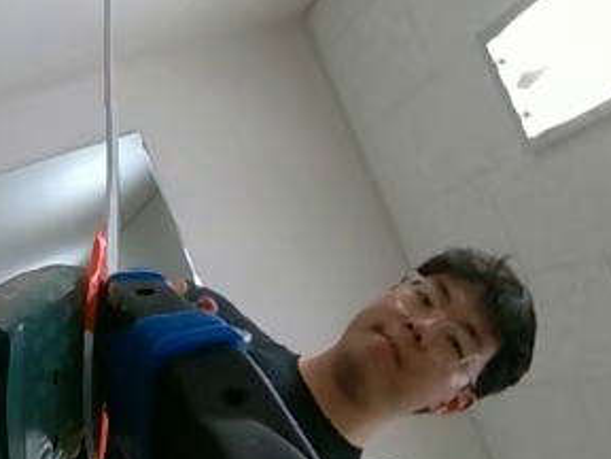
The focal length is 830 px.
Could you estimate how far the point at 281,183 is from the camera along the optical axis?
2.804 metres

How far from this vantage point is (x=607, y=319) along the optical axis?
2257mm

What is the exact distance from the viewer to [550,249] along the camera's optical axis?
2.339 m

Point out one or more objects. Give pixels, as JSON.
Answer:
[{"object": "person", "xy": [448, 330]}, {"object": "thin pale strip", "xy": [109, 92]}]

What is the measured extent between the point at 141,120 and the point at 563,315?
138.5 cm

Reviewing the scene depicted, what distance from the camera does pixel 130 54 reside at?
8.333ft

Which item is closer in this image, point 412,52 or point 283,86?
point 412,52

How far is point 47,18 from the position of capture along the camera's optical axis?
6.893ft

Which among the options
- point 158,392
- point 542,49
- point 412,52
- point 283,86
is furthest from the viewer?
point 283,86

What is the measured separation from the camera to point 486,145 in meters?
2.383

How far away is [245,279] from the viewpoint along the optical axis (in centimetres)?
272.5

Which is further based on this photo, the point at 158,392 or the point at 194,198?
the point at 194,198

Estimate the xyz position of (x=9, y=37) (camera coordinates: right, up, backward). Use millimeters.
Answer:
(-770, 503, -2102)

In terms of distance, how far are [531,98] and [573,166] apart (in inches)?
7.80

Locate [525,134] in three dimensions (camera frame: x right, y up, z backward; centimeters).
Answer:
(55.0, 23.8, -224.9)

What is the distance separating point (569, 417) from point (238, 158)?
1279 millimetres

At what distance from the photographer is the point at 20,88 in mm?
2438

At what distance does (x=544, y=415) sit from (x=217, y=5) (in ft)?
5.160
